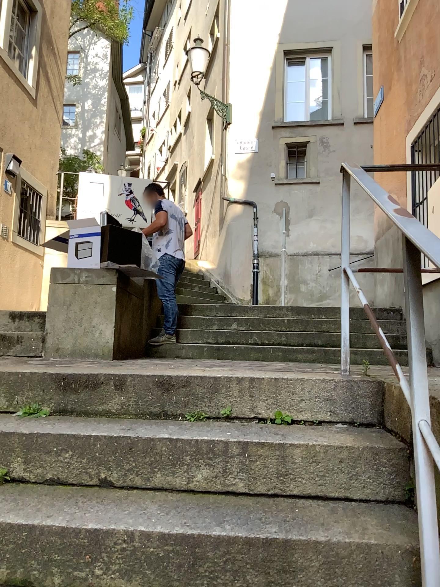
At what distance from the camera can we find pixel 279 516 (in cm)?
135

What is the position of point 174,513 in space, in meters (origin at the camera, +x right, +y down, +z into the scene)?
(-0.13, 0.61, 1.35)

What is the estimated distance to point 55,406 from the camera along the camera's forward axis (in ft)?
6.25

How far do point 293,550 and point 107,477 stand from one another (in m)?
0.65

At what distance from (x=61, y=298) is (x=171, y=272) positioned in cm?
151

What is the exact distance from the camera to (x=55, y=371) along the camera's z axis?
1.96 m

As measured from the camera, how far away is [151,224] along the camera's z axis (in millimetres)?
4855

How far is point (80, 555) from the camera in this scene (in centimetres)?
127

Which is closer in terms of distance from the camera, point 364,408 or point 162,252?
point 364,408

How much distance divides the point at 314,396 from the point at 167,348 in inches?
108

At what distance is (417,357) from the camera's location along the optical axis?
1061 mm

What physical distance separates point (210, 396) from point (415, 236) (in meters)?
1.09

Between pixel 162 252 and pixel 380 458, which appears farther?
pixel 162 252

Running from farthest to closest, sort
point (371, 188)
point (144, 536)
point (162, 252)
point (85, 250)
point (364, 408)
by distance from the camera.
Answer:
point (162, 252) > point (85, 250) > point (364, 408) > point (371, 188) > point (144, 536)

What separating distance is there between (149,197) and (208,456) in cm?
359

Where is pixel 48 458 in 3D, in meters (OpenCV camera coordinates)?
(-0.57, 0.55, 1.61)

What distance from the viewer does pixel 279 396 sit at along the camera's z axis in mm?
1890

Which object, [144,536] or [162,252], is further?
[162,252]

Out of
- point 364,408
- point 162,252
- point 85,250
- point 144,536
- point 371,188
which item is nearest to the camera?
point 144,536

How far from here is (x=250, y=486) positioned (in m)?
1.53

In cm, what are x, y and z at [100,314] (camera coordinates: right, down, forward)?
(-87, 16, 354)

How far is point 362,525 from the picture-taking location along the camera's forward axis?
4.26 feet

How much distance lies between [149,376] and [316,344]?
9.89 feet
